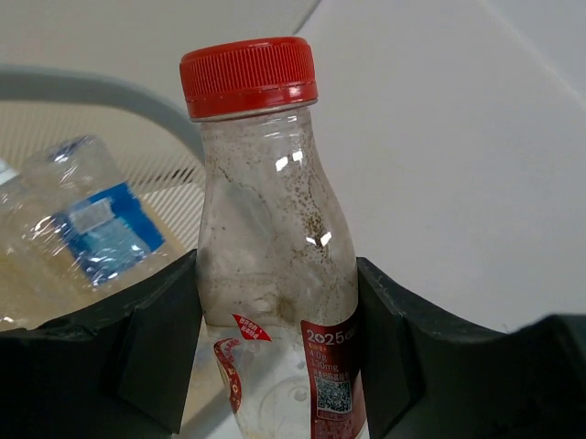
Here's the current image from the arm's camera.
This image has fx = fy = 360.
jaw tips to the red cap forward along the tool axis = 7 mm.
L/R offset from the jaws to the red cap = Left: 5 mm.
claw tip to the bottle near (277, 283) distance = 42 mm.
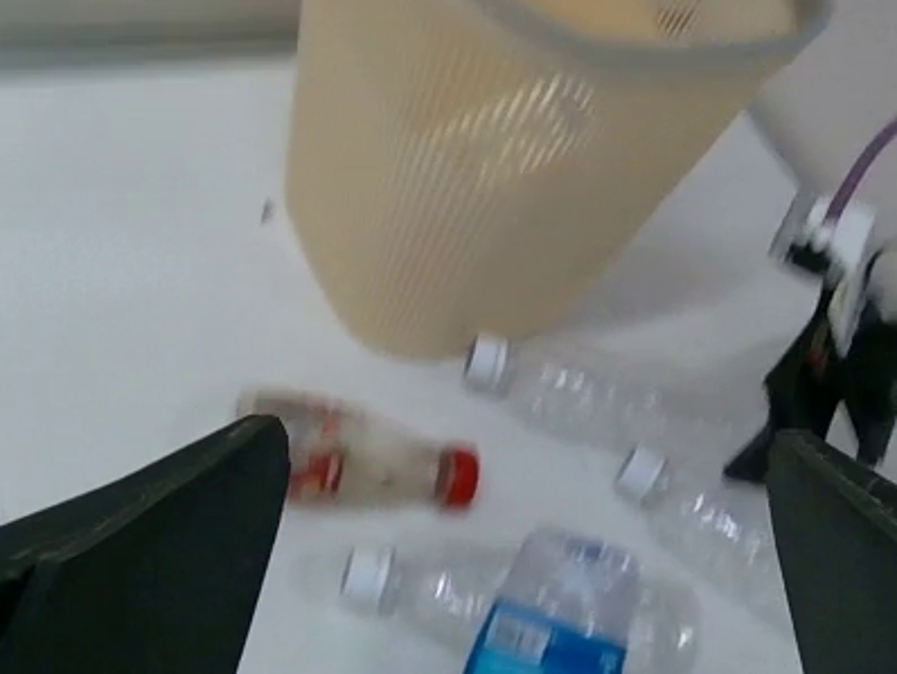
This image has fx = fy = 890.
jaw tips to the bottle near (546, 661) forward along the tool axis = 73 mm.
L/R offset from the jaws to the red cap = Left: 54 mm.
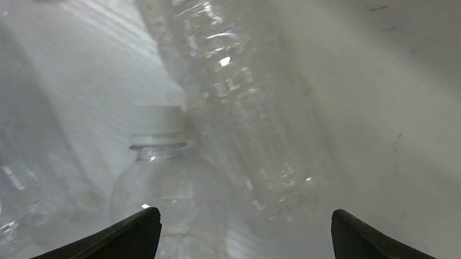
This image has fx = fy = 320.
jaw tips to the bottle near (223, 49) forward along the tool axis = 106 mm.
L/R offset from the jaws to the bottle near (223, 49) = Left: 16 mm.
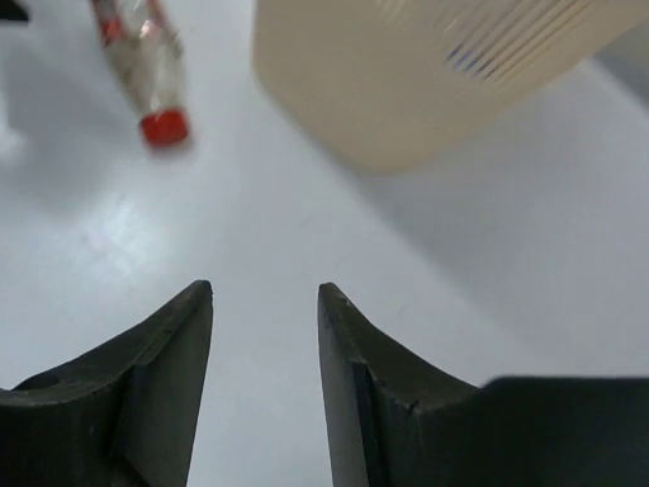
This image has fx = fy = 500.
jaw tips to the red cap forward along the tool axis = 239 mm.
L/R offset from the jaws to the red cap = Left: 91 mm.
